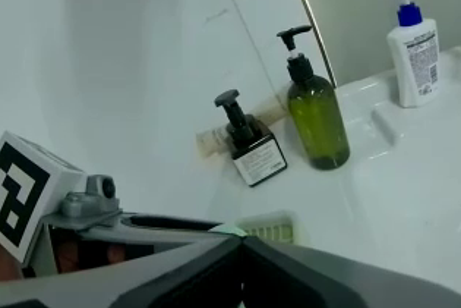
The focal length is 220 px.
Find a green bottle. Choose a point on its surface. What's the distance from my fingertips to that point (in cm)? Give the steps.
Where the fingertips would meet: pixel (230, 240), depth ≈ 10.7 cm
Green bottle: pixel (312, 106), depth ≈ 24.5 cm
Forward = object depth − fingertip depth = 24.5 − 10.7 = 13.8 cm
Right of the fingertips ≈ 8.5 cm
Down from the fingertips ≈ -8.7 cm
Distance = √(forward² + right² + down²) = √(13.8² + 8.5² + (-8.7)²) = 18.4 cm
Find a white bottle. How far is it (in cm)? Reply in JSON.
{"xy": [413, 41], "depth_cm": 22.4}
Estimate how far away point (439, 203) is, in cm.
18.2
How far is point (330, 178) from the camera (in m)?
0.27
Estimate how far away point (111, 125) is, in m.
0.45
